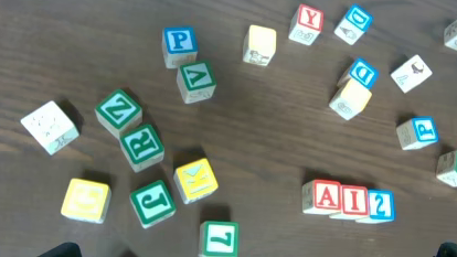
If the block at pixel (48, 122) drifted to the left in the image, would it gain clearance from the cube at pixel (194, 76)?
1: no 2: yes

2: yes

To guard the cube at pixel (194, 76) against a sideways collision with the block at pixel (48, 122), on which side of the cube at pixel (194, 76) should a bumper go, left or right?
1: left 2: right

1: left

